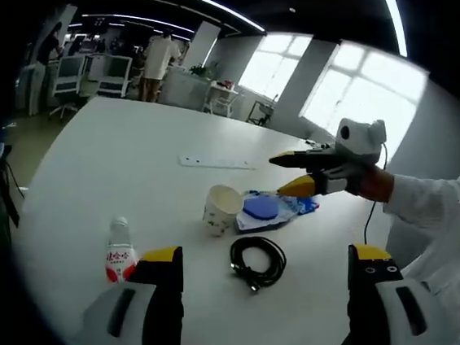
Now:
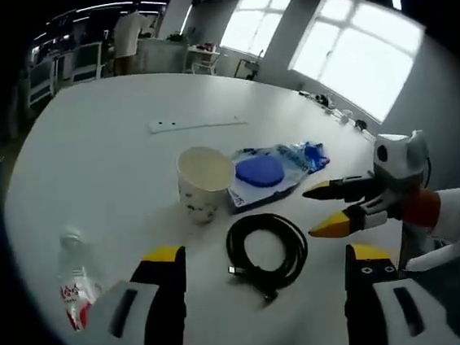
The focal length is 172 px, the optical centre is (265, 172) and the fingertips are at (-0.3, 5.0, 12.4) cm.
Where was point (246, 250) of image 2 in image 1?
[243, 257]
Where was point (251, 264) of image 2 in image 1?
[245, 266]
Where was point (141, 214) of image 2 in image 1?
[172, 222]
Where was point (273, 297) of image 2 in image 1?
[257, 290]
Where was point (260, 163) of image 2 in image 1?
[260, 202]
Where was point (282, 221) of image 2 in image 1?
[270, 244]
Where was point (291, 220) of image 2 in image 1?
[277, 243]
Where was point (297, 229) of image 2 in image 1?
[280, 250]
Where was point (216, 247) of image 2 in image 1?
[222, 254]
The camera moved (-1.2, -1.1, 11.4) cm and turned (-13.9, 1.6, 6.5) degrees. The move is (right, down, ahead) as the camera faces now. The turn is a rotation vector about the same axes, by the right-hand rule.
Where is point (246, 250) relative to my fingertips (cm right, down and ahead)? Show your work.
In image 1: (243, 257)
Lens distortion: too large to triangulate
Estimated depth ≈ 20.4 cm
Right of the camera ≈ -2.5 cm
Down from the camera ≈ 9.9 cm
Offset = (right, down, depth) − fingertips = (-2.5, 9.9, 20.4) − (-0.3, 5.0, 12.4) = (-2.2, 4.9, 8.0) cm
Between the fingers? no
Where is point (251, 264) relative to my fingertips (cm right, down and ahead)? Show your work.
In image 1: (245, 266)
Lens distortion: too large to triangulate
Estimated depth ≈ 17.8 cm
Right of the camera ≈ -1.7 cm
Down from the camera ≈ 10.5 cm
Offset = (right, down, depth) − fingertips = (-1.7, 10.5, 17.8) − (-0.3, 5.0, 12.4) = (-1.4, 5.5, 5.4) cm
Between the fingers? no
